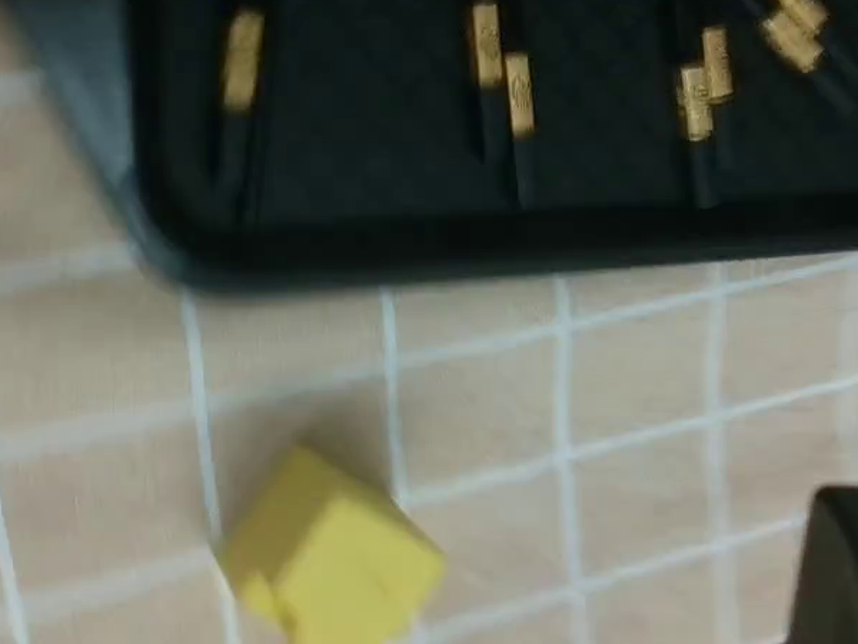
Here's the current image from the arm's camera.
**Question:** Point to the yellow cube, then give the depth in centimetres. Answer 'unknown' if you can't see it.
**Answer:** (331,567), 29.5 centimeters

